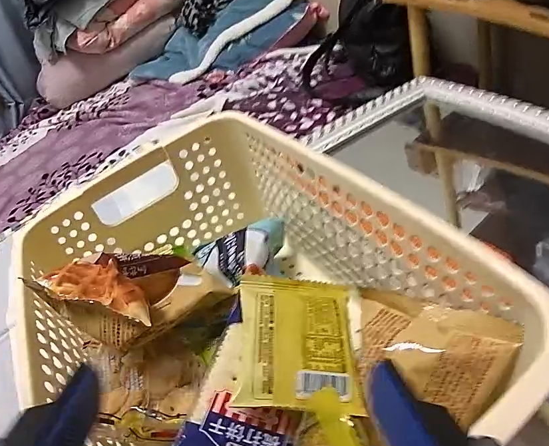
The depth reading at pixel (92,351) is 0.233 m.
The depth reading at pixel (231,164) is 0.330 m.
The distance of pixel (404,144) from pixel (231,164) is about 0.223 m.
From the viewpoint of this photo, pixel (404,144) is 0.448 m away.
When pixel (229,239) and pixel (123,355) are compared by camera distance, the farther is pixel (229,239).
